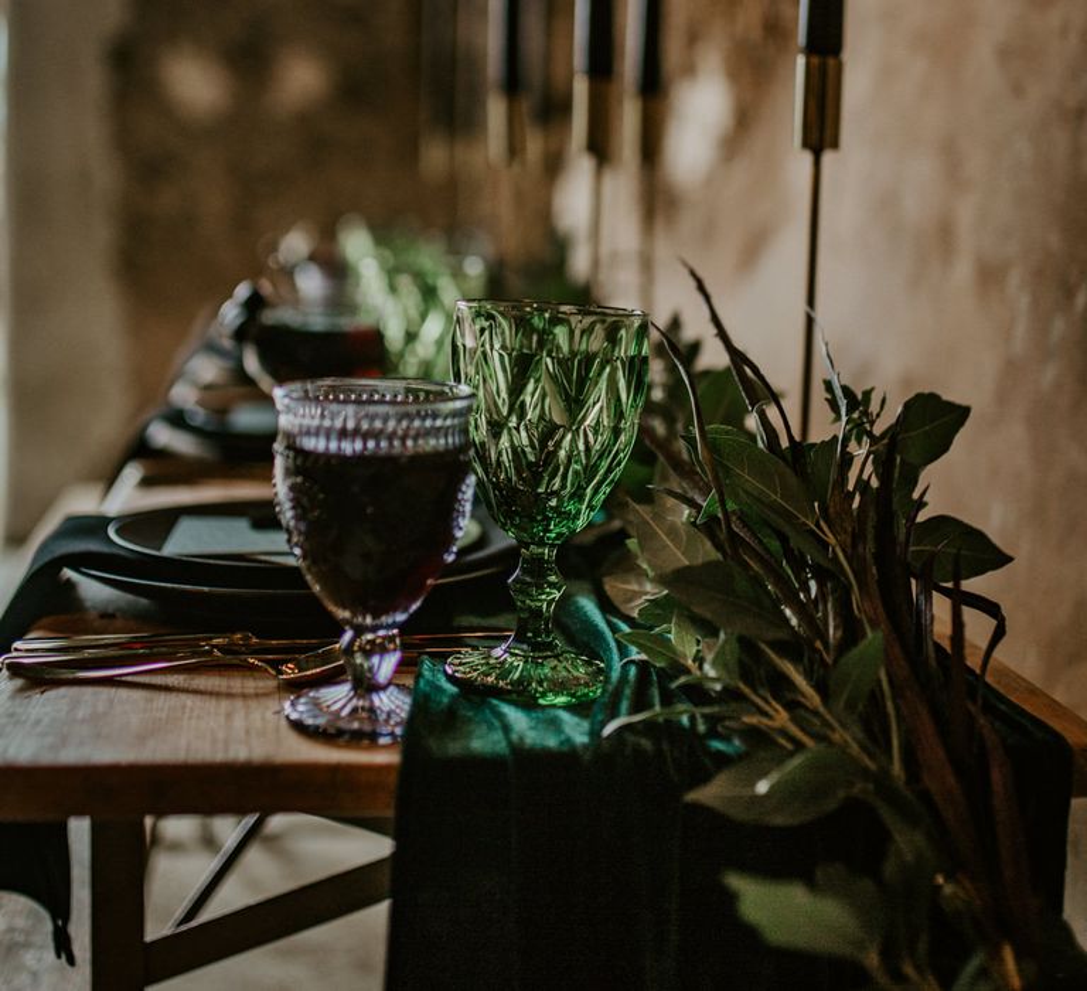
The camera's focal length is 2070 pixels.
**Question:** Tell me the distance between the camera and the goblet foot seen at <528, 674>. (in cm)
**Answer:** Estimated at 97.3 centimeters.

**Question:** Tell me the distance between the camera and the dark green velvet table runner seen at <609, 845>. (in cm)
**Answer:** Estimated at 88.6 centimeters.

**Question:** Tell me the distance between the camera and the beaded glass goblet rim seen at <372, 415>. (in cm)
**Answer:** Estimated at 89.0 centimeters.

